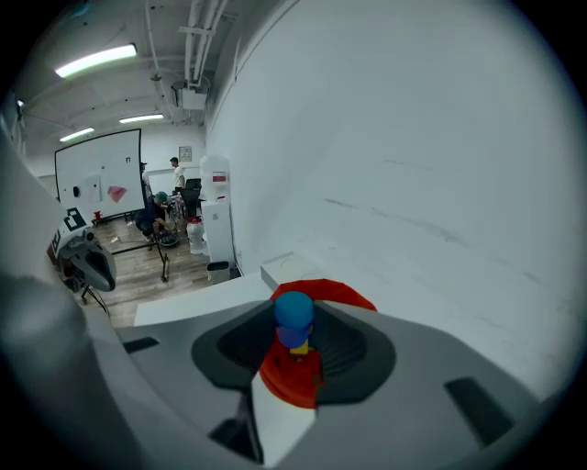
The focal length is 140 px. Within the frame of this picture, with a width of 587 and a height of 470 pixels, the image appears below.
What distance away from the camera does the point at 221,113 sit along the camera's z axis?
1.316 meters

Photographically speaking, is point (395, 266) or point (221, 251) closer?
point (395, 266)

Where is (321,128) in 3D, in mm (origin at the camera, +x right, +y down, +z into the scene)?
(75, -291, 321)

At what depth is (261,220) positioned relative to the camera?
0.733 meters

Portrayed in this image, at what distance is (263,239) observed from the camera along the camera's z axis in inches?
29.73

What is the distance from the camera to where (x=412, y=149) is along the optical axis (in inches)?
6.84

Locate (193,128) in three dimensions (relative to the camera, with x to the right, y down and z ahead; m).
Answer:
(-2.956, -3.120, 2.920)

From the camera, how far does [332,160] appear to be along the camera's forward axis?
319mm

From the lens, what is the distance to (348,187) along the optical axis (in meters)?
0.298

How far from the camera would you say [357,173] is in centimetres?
27.4

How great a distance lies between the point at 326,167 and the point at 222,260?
4.917 feet

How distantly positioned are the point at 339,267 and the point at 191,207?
2.356m

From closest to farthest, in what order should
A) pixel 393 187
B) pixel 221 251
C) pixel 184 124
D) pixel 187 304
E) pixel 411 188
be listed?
1. pixel 411 188
2. pixel 393 187
3. pixel 187 304
4. pixel 221 251
5. pixel 184 124

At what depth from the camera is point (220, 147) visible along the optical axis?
1446 millimetres

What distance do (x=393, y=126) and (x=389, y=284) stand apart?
313 mm

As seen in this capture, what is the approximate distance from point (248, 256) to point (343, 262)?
0.890m

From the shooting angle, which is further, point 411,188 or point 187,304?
point 187,304
